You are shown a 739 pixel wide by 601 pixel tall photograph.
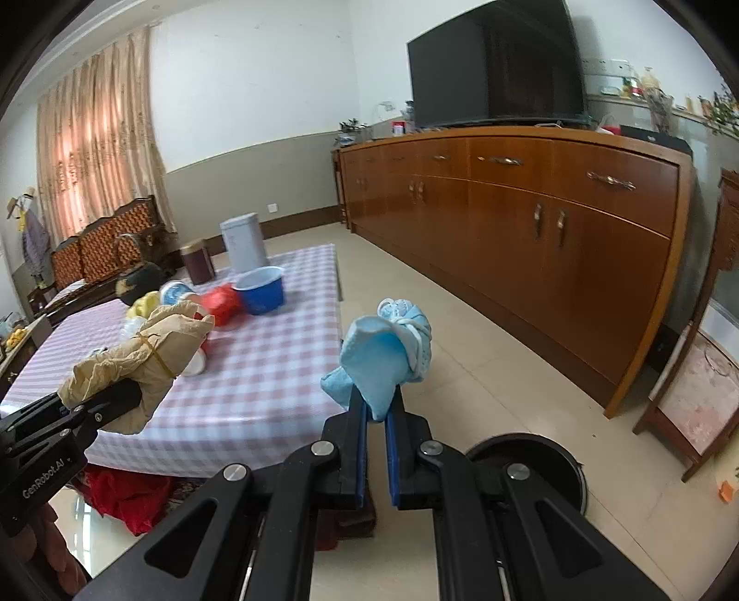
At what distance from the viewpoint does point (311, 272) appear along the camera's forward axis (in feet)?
1.75

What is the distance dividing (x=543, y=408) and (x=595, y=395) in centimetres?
19.9

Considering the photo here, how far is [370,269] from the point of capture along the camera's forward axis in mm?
1665

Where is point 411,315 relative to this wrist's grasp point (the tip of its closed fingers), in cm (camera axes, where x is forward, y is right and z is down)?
(0.8, 1.8, -3.9)

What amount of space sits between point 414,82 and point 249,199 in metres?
1.82

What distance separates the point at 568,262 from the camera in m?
0.67

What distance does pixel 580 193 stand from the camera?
1.791ft

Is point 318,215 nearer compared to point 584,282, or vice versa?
point 584,282

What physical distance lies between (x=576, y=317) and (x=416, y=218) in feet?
3.11

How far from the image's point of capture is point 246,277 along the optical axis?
436 mm

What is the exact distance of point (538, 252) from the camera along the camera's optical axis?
2.504 ft

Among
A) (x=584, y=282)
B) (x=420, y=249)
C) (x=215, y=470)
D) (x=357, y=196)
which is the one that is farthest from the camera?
(x=357, y=196)

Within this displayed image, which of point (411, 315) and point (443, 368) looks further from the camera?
point (443, 368)

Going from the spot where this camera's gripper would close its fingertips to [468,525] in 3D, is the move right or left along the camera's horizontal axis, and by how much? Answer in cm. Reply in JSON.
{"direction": "right", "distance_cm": 2.0}

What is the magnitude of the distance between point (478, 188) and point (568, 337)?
1.996ft

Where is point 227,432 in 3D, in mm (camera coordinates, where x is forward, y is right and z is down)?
(238, -144, 112)

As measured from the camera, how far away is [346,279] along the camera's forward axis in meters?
1.59

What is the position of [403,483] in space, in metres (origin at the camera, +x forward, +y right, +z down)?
(0.068, 0.008, 0.045)

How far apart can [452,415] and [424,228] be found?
37.14 inches

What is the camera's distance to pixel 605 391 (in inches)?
24.73

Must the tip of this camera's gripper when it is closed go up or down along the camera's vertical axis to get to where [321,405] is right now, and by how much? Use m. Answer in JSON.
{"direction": "down", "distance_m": 0.043}

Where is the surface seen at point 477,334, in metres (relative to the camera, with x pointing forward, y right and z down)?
(1.049, 0.405, 0.057)

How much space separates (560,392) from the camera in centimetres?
74.3

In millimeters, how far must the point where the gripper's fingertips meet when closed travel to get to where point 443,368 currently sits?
831

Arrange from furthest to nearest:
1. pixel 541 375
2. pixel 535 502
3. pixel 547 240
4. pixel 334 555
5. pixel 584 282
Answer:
pixel 541 375, pixel 547 240, pixel 584 282, pixel 334 555, pixel 535 502

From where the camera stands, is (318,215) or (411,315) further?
(318,215)

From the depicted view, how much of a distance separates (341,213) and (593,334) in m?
2.59
